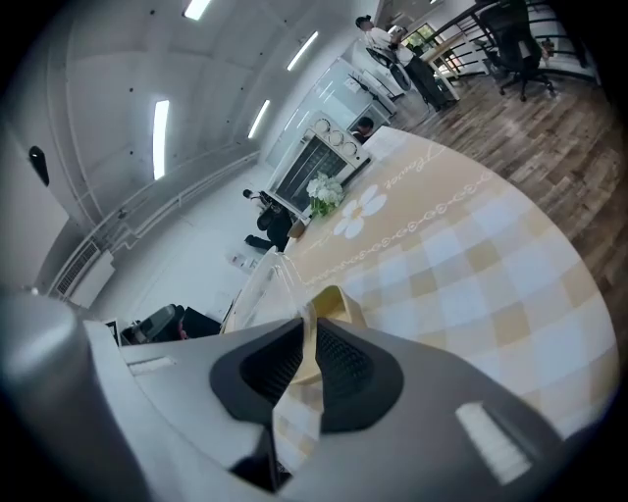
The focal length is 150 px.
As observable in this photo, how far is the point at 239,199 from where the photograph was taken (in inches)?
157.55

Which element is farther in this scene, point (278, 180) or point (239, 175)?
point (239, 175)

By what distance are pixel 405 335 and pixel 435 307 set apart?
0.043 metres

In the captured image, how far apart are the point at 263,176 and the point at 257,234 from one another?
8.338ft

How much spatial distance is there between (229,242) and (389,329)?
3.715 meters

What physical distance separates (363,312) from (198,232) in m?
3.799

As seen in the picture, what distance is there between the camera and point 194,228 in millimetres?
2901

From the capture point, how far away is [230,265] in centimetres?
305.3

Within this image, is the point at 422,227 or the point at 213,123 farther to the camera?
the point at 213,123

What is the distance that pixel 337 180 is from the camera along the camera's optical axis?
0.567 metres

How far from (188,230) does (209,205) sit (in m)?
0.914

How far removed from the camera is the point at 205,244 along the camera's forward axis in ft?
9.572

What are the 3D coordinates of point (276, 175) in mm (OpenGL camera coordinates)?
(-149, 309, -608)

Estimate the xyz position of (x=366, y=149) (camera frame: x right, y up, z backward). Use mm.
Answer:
(285, 493, -651)

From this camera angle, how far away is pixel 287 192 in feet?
2.210

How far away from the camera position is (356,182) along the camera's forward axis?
50.5 cm

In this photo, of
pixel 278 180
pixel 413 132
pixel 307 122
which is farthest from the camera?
pixel 413 132

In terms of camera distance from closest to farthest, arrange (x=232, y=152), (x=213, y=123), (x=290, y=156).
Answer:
(x=290, y=156)
(x=213, y=123)
(x=232, y=152)

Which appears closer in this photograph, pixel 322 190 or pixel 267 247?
pixel 322 190

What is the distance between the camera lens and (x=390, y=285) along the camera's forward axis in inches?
7.20

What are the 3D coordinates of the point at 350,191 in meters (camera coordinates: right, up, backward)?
(0.145, 0.197, -0.506)

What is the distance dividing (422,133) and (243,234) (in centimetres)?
415.7

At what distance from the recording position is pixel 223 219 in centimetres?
343.6
